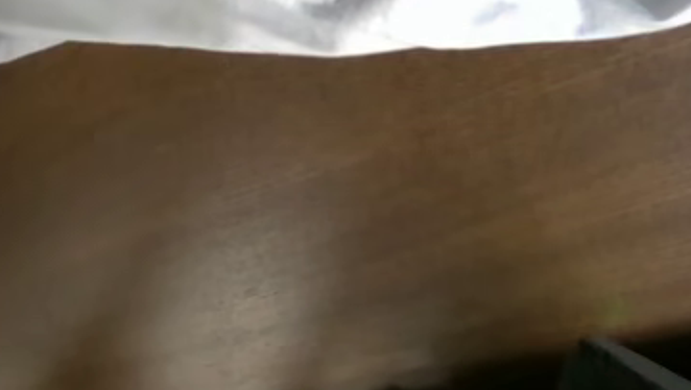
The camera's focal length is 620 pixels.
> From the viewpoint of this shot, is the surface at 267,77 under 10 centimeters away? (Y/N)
N
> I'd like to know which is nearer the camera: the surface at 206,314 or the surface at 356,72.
the surface at 356,72
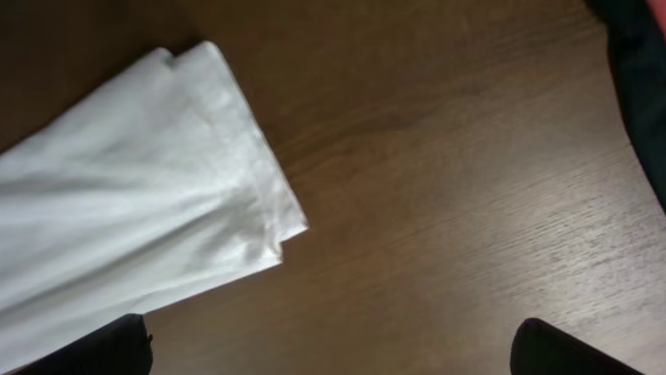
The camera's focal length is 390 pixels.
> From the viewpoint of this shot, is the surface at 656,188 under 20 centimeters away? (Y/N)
N
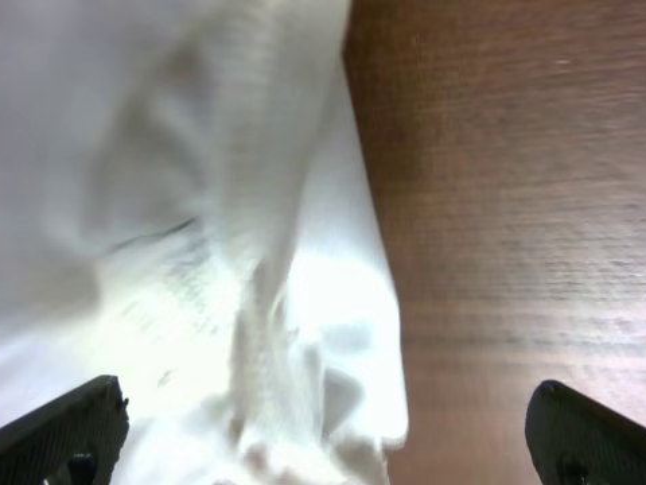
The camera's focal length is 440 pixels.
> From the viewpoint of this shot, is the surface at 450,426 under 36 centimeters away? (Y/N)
Y
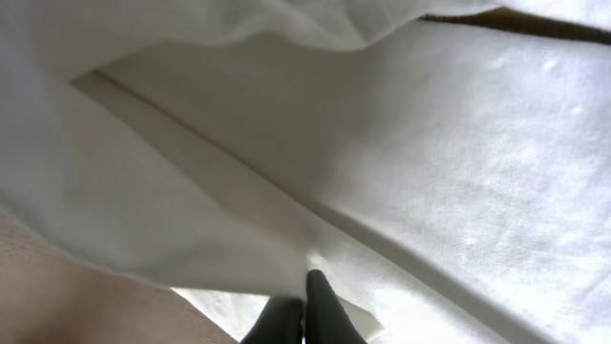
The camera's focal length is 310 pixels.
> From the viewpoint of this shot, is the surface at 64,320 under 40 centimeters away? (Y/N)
Y
